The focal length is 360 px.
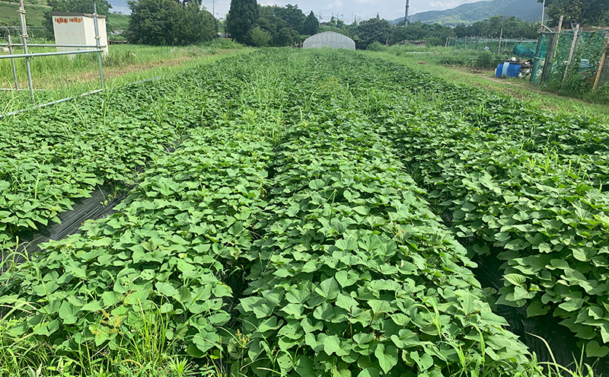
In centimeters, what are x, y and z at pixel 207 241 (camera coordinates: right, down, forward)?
(-75, 41, 275)

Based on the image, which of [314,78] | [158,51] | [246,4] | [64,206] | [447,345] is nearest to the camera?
[447,345]

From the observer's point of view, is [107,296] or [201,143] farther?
[201,143]

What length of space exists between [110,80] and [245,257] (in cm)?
991

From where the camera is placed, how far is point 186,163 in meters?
4.05

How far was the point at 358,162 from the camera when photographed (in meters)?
4.23

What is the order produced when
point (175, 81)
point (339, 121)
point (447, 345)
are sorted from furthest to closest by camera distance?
1. point (175, 81)
2. point (339, 121)
3. point (447, 345)

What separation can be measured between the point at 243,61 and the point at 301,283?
53.6 ft

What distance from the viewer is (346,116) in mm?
6109

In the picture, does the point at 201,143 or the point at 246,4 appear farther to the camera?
the point at 246,4

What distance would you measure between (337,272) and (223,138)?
3.34 metres

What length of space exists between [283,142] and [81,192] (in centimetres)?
280

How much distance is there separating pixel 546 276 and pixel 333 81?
29.1 feet

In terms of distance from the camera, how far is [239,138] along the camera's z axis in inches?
205

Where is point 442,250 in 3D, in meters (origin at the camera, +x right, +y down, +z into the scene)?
(0.99, 0.45, 2.57)

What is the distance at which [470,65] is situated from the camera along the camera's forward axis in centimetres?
2406

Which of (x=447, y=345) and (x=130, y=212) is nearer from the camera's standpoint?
(x=447, y=345)

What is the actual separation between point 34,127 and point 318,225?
464 centimetres

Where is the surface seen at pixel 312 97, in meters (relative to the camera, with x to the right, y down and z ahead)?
(0.17, -1.96, 7.67)

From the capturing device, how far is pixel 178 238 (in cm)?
264

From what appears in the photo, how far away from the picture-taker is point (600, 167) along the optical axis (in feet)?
13.3

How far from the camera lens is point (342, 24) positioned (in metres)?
78.8

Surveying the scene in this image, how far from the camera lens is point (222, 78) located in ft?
33.9
